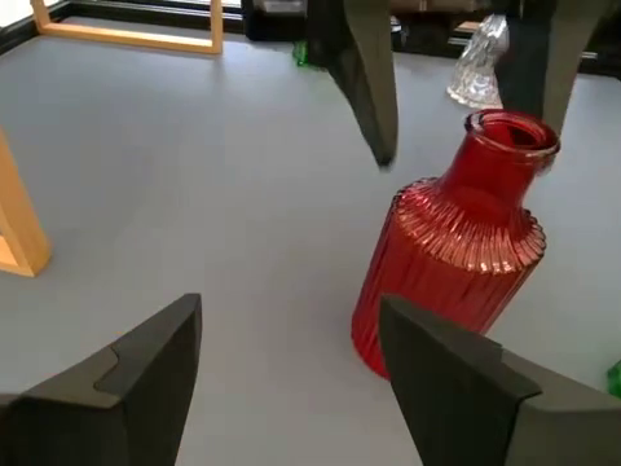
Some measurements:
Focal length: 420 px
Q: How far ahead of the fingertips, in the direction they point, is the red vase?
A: It's 4 cm.
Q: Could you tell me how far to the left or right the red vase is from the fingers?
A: 6 cm to the right, more or less.
